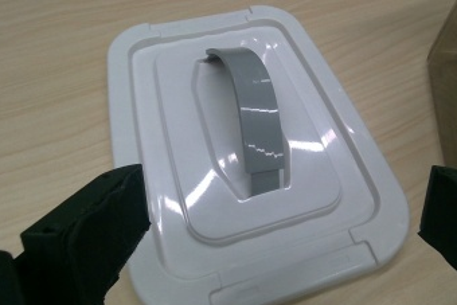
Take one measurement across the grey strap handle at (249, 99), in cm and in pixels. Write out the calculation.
Actual size ≈ 9.4 cm
Opposite edges: (234, 50), (276, 187)
Size in the image = √((276 − 234)² + (187 − 50)²) = 143 px
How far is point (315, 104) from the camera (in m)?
0.223
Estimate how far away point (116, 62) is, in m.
0.232
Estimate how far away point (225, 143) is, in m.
0.197
